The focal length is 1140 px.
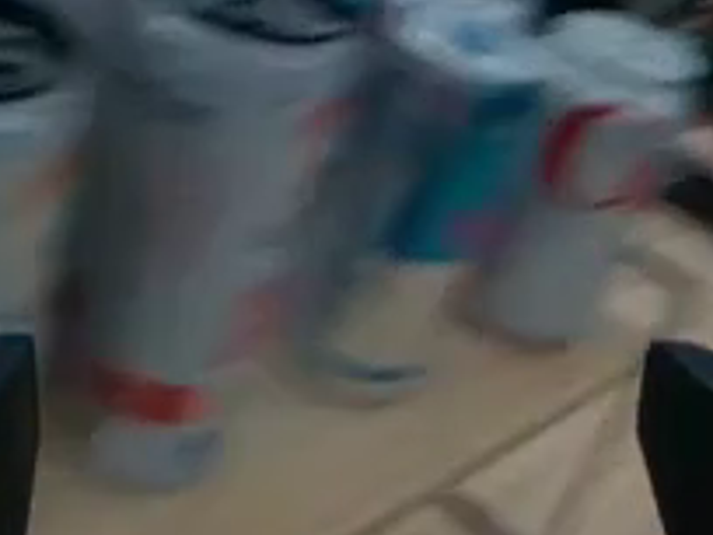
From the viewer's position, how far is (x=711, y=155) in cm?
104.4

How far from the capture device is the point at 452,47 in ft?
1.145

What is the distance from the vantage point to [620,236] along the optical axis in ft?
1.451

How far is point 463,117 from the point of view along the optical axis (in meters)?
0.342

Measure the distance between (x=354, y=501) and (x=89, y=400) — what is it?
0.312 ft

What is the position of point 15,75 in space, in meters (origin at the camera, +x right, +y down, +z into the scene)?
(-0.068, -0.038, 0.220)

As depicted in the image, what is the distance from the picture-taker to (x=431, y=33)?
0.353 m

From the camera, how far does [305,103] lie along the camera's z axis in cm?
27.9

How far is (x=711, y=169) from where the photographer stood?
3.333 ft

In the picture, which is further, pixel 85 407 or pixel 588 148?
pixel 588 148

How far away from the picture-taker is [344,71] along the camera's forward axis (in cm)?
28.9

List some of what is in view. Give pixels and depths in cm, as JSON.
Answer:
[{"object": "cans", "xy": [155, 162], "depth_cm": 28.2}]

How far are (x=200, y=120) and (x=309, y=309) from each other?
131 mm

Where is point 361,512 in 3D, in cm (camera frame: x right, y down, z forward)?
(0.1, 7.8, 36.8)

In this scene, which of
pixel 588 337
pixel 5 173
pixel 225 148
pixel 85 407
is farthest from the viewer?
pixel 588 337

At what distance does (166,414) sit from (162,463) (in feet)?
0.068

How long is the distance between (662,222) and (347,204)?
61.7cm

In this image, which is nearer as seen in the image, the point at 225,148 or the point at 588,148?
the point at 225,148
